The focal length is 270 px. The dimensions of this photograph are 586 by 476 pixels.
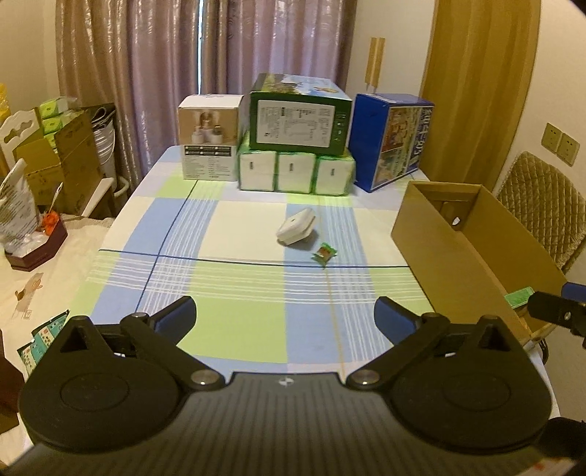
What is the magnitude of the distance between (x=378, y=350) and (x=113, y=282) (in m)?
0.418

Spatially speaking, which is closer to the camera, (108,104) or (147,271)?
(147,271)

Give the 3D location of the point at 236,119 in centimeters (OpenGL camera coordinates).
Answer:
(-10.2, 23.6, -53.5)

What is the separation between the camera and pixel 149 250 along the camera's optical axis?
441 millimetres

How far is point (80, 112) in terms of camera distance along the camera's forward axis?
93.7cm

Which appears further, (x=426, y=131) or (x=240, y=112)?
(x=426, y=131)

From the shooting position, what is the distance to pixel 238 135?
1.864 ft

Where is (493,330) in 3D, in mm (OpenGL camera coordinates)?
(75, -35, -73)

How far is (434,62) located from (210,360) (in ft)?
2.947

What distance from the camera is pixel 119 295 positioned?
0.361m

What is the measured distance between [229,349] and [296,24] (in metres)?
1.506

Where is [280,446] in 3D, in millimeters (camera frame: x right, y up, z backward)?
(-1, -39, -39)

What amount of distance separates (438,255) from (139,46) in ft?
5.406

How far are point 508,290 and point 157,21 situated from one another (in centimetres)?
180.9

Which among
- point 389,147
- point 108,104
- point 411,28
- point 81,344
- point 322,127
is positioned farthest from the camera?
point 108,104

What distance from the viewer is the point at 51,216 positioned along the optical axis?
76.9 cm

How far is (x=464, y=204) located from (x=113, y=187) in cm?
162.6

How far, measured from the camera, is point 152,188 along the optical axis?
1.920 feet

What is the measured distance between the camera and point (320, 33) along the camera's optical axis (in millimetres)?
1193

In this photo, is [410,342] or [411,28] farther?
[411,28]

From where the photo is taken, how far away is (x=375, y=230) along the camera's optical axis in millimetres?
537

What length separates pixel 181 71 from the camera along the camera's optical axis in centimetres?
124.2

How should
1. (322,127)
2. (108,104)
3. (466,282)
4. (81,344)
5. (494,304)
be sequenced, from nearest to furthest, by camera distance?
1. (81,344)
2. (494,304)
3. (466,282)
4. (322,127)
5. (108,104)
